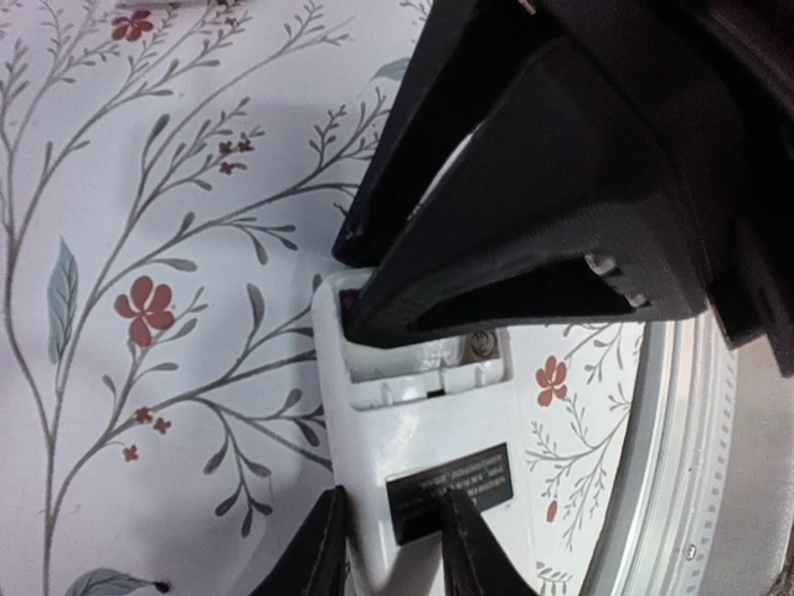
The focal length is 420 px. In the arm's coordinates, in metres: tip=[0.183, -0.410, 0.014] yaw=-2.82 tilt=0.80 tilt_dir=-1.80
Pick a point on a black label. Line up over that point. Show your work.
Black label: at (480, 474)
Where the gripper would land: (394, 506)
Offset right in the image ~ 0.023 m
Offset up in the image ~ 0.005 m
Image right, in the arm's axes = (cos(yaw), sin(yaw)) = (cos(-2.82), sin(-2.82)) = (-0.949, -0.316)
Image up, in the arm's axes = (-sin(yaw), cos(yaw)) = (0.316, -0.949)
Move = offset right * image right + offset up * image up = 0.023 * (-0.949, -0.316) + 0.005 * (0.316, -0.949) = (-0.020, -0.012) m
New position = tip + move = (0.183, -0.410) + (-0.020, -0.012) = (0.163, -0.422) m
Length of the move = sqrt((-0.020)**2 + (-0.012)**2) = 0.023 m
Lined up already (within 0.02 m)? 0.023 >= 0.02, so no
